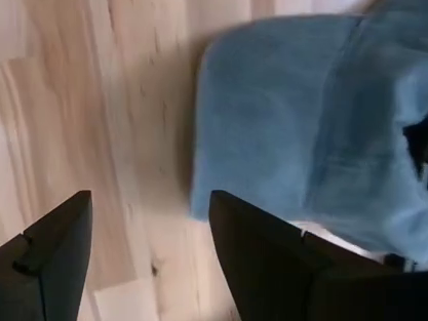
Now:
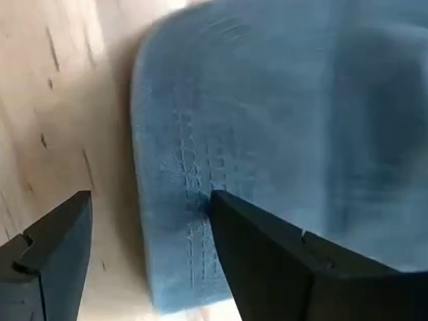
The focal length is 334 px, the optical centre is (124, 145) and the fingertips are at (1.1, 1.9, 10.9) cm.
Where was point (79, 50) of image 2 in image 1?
[171, 41]
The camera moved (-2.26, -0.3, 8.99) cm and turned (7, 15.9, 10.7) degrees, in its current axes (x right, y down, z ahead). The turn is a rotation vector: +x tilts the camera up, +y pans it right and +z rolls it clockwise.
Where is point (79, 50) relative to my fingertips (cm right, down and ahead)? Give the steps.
Match in image 1: (171, 41)
Lens distortion: small
Corrected for the turn = (171, 41) rotated by (-7, -15.9, -10.7) degrees = (62, 86)
Parallax in y = 86 − 50 = 36 px
Pixels from centre = 86 − 145 = -59 px
Depth = (focal length × move down − pixels from centre × move ahead) / parallax = (334 × (-0.3) − (-59) × 8.99) / 36 = (-100.2 − (-530.41)) / 36 = 430.21 / 36 = 12.0 cm
Right of the camera = (x − centre x) × depth / focal length = (79 − 124) × 12.0 / 334 = -1.6 cm
Down from the camera = (y − centre y) × depth / focal length = (50 − 145) × 12.0 / 334 = -3.4 cm
From the fingertips = (right, down, depth) − fingertips = (-1.6, -3.4, 12.0) − (1.1, 1.9, 10.9) = (-2.7, -5.3, 1.1) cm
Between the fingers? no
